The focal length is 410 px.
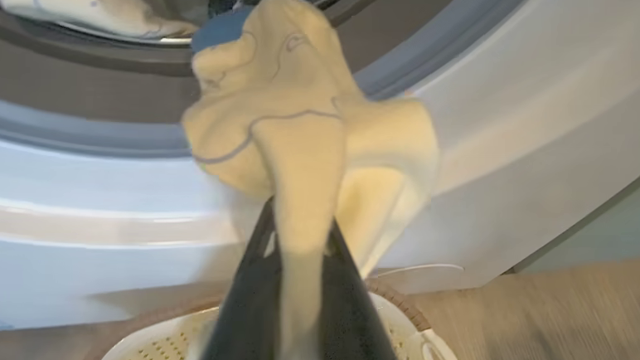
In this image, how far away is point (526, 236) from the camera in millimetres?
357

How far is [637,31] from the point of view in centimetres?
17.4

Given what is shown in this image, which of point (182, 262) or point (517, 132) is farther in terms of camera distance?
point (182, 262)

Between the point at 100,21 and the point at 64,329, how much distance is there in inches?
15.10

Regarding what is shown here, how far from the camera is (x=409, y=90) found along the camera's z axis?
0.656 ft

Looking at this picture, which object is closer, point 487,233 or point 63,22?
point 63,22

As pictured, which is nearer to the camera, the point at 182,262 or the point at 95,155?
the point at 95,155

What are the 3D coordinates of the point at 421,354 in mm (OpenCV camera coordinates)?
(84, 146, 358)

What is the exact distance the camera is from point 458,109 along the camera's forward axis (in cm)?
21.5

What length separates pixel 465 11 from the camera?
0.537 ft

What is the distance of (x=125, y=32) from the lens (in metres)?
0.231

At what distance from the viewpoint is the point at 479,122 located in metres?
0.224

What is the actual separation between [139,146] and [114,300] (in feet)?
0.724

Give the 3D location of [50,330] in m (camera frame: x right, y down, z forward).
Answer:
(-0.303, 0.170, 0.450)

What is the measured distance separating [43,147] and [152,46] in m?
0.088

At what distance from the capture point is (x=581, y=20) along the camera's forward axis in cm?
17.1

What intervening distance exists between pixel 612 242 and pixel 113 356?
460 mm

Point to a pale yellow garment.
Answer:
(298, 97)
